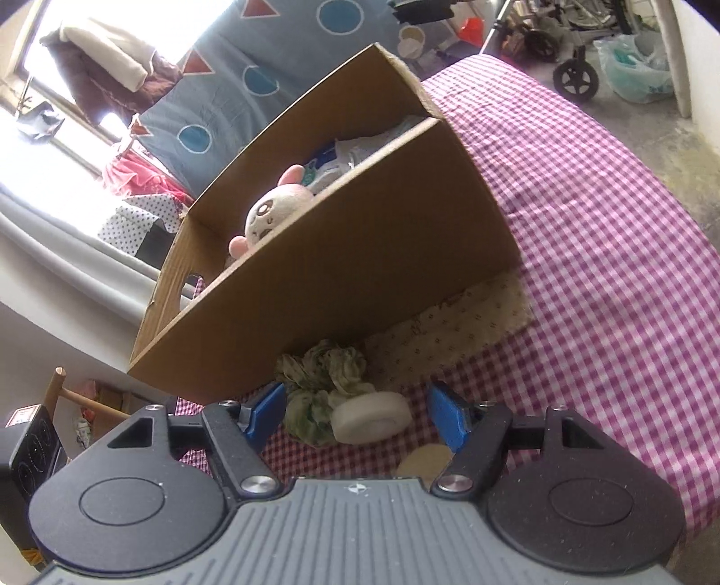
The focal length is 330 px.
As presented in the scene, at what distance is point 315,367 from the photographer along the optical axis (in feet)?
0.80

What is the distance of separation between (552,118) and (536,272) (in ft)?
0.56

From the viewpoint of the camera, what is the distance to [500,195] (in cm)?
23.8

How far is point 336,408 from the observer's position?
18.7 cm

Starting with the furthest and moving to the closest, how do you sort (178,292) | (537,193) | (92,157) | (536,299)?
1. (92,157)
2. (178,292)
3. (537,193)
4. (536,299)

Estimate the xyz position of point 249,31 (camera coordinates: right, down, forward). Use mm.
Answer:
(-520, -1310, 1138)

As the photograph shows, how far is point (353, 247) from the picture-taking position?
0.593 ft

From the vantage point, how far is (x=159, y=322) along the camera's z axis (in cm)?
35.1

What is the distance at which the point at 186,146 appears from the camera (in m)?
1.63

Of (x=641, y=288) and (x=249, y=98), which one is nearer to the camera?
(x=641, y=288)

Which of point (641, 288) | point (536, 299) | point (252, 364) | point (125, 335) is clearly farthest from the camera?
point (125, 335)

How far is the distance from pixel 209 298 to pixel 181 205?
2.11m

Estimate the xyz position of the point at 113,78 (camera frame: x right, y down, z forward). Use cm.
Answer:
(-97.4, -90.7, 82.9)

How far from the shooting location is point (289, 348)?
259 mm

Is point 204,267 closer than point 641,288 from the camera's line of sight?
No

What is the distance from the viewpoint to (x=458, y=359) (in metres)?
0.20

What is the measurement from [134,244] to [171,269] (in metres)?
1.19

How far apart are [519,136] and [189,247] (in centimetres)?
43.6

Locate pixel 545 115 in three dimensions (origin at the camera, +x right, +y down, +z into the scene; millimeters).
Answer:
(175, -178, 242)

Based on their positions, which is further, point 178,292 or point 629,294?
point 178,292

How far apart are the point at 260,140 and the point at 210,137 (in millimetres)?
1601

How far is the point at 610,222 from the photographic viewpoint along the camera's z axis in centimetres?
16.5

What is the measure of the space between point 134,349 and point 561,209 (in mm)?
420
